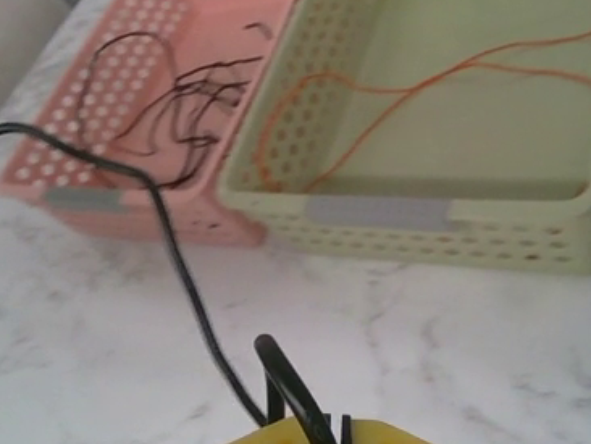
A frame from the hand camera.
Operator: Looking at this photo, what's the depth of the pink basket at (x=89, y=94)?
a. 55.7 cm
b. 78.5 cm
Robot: a.
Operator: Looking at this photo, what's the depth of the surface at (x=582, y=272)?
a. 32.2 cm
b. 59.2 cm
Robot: a.
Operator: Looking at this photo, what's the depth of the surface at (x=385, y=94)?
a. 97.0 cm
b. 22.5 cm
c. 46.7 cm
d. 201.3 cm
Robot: c.
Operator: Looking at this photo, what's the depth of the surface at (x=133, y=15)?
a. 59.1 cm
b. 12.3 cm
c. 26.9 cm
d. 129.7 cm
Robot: a.
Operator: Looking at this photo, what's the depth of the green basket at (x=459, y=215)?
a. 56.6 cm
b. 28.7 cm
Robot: b.
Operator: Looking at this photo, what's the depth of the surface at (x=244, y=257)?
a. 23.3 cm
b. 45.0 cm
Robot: b.
